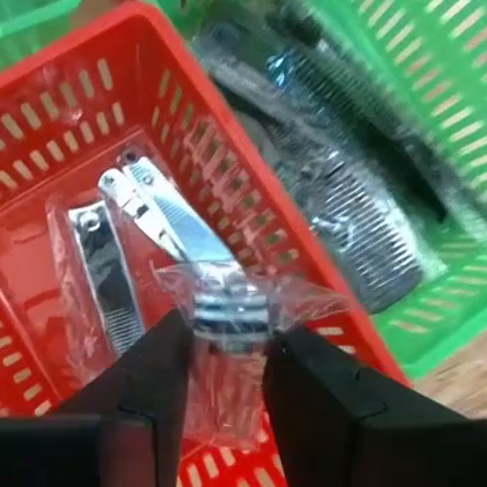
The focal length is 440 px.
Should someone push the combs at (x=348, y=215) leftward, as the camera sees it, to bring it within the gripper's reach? yes
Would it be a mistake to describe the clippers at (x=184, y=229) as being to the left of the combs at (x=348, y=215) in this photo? no
